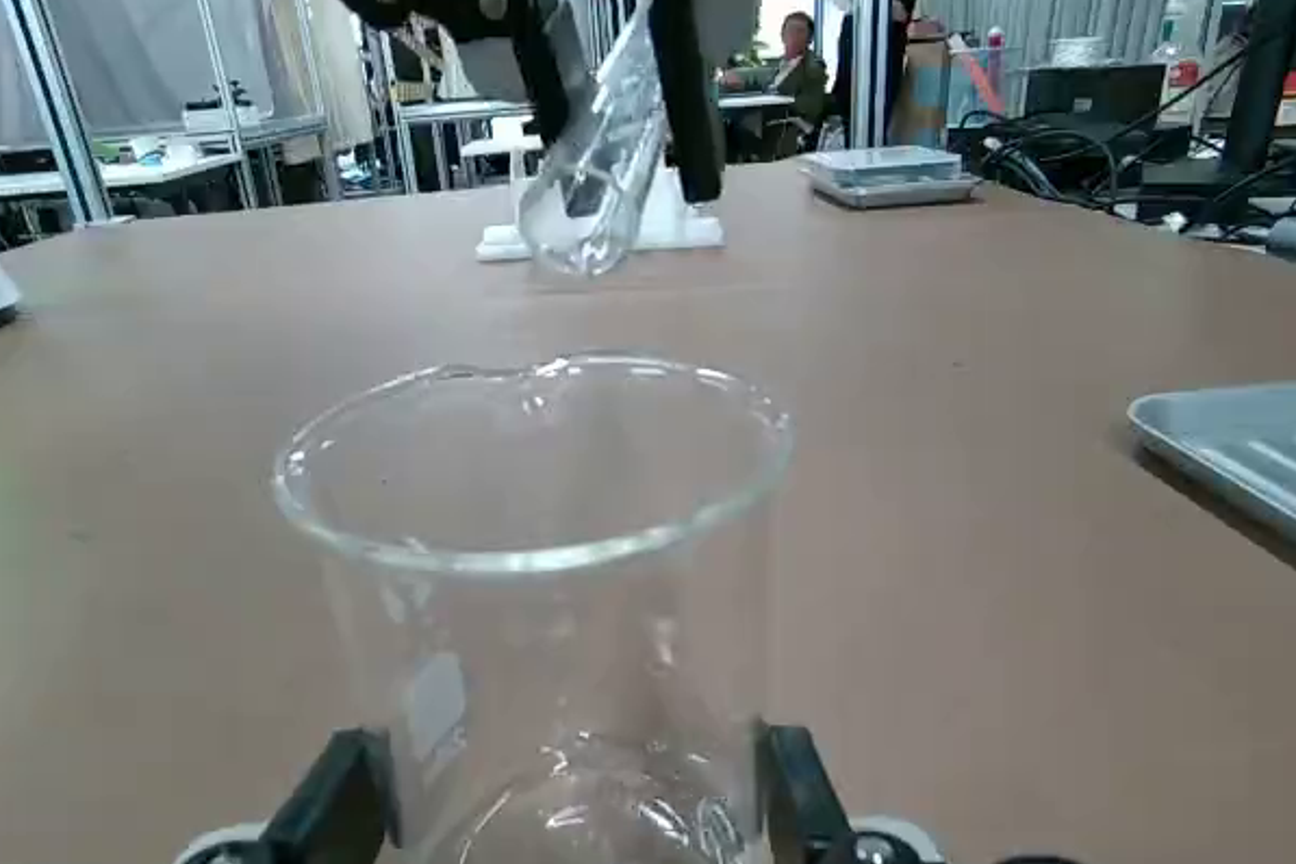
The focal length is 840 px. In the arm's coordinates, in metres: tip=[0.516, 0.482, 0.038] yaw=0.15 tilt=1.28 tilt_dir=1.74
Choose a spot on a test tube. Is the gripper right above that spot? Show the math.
Test tube: pixel (602, 137)
Where the gripper would land: (579, 747)
Offset right in the picture ≈ 0.008 m
Offset up in the picture ≈ 0.133 m
Picture right, in the arm's axes = (cos(yaw), sin(yaw)) = (cos(0.15), sin(0.15)) = (0.989, 0.149)
Picture up, in the arm's axes = (-sin(yaw), cos(yaw)) = (-0.149, 0.989)
Move = offset right * picture right + offset up * picture up = 0.008 * (0.989, 0.149) + 0.133 * (-0.149, 0.989) = (-0.012, 0.133) m
Target = tip + move = (0.516, 0.482) + (-0.012, 0.133) = (0.504, 0.615) m
Length of the move = sqrt((-0.012)^2 + 0.133^2) = 0.134 m
Lined up (within 0.02 m)? 0.134 >= 0.02, so no
